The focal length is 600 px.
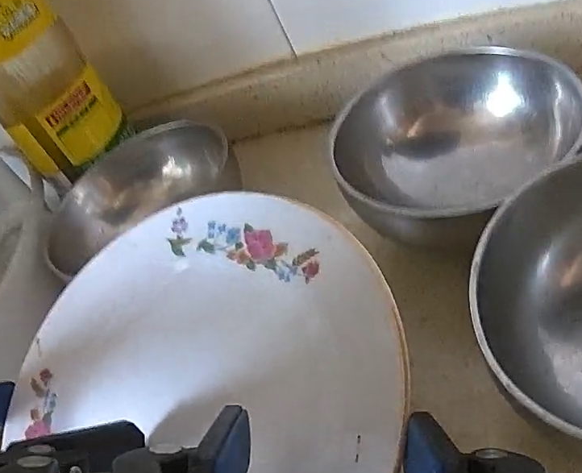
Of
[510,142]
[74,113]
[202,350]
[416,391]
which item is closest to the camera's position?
[202,350]

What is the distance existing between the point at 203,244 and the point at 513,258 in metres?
0.110

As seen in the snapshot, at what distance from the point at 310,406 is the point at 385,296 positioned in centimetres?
3.8

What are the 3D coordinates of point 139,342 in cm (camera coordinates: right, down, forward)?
(-6.0, 4.1, 22.9)

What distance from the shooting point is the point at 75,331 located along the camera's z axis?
0.241 meters

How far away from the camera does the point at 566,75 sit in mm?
241

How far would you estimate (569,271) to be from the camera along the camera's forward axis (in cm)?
19.7

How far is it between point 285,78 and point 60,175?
15.4cm

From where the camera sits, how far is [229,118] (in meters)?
0.399

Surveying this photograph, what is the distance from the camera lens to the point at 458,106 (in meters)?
0.280

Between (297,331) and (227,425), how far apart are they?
63 millimetres

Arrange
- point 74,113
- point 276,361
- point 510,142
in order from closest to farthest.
1. point 276,361
2. point 510,142
3. point 74,113

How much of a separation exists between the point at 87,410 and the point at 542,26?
308 millimetres

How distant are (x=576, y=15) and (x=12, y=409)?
353mm

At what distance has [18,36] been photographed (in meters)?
0.305

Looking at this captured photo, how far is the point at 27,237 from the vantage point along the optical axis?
1.068ft

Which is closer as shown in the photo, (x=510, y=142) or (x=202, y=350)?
(x=202, y=350)

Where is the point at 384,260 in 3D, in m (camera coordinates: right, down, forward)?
(0.044, 0.011, 0.284)

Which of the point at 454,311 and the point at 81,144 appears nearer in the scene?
the point at 454,311

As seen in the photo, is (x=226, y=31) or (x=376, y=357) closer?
(x=376, y=357)

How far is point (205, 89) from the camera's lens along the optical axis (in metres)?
0.397

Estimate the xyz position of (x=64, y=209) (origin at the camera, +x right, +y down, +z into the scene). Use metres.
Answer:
(-0.135, -0.018, 0.343)

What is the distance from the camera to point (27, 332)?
0.305 m
